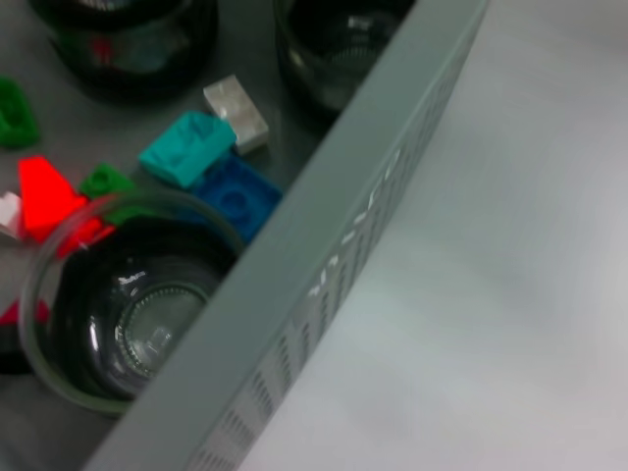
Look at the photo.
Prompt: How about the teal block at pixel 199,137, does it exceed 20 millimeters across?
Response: Yes.

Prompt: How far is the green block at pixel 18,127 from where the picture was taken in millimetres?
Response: Maybe 267 millimeters.

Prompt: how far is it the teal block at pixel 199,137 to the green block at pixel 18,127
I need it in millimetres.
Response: Around 85 millimeters.

